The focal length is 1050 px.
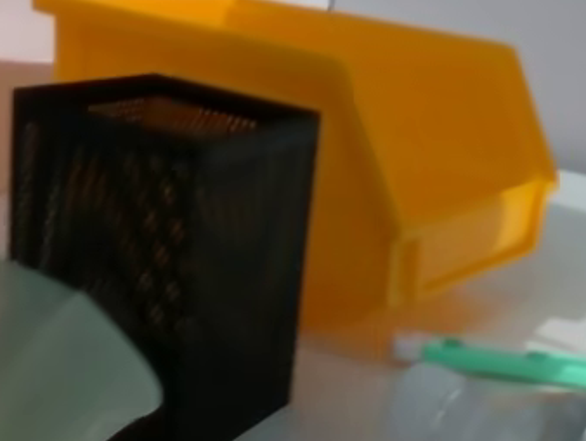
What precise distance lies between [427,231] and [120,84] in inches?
5.12

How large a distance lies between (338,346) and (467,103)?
14.7 centimetres

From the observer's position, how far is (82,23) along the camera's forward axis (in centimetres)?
48.1

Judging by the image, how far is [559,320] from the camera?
48.9 centimetres

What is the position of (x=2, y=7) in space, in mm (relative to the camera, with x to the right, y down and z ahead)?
(-151, -111, 558)

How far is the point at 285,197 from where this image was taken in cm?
34.1

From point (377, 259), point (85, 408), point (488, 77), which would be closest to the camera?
point (85, 408)

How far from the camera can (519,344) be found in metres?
0.454

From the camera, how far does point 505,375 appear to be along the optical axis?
16.38 inches

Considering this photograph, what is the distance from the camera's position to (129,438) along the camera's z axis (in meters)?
0.329

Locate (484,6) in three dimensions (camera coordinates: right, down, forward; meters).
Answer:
(0.151, -0.169, 0.827)

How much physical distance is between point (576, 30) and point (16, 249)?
57.5 centimetres

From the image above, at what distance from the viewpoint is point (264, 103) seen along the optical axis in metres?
0.360

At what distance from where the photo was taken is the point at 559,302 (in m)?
0.510

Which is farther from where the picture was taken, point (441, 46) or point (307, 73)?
point (441, 46)

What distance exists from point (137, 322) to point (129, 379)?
4.1cm

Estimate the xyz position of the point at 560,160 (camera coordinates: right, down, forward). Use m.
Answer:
(0.211, -0.047, 0.828)

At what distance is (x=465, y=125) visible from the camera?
510 mm

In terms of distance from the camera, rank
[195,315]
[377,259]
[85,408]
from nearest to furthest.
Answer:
[85,408] < [195,315] < [377,259]

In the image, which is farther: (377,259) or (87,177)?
(377,259)

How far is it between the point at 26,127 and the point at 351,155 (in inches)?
5.05

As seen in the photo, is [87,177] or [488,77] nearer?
[87,177]

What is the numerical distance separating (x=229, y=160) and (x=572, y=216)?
0.413m
